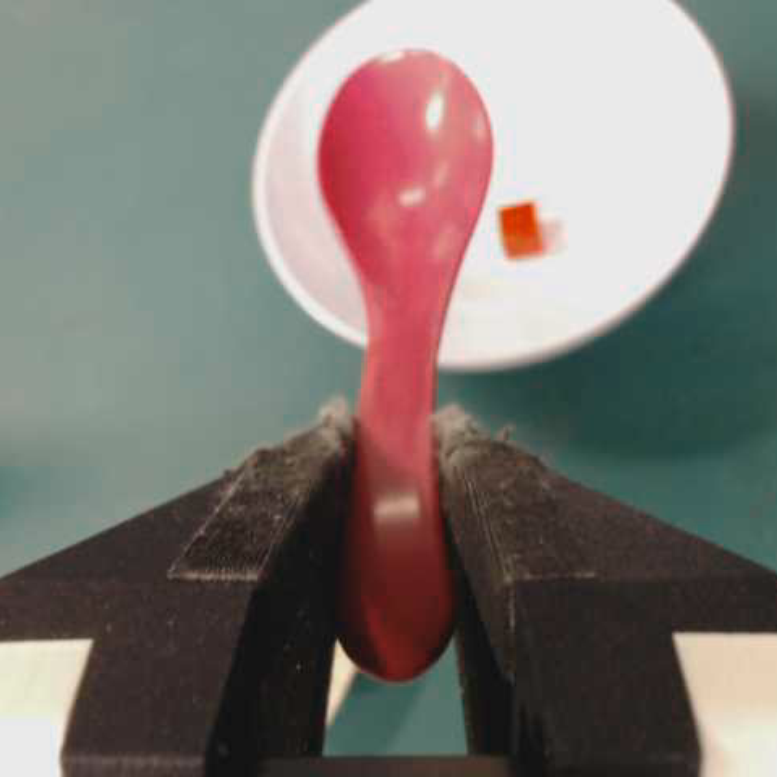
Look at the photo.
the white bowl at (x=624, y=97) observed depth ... 37 cm
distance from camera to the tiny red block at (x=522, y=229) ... 38 cm
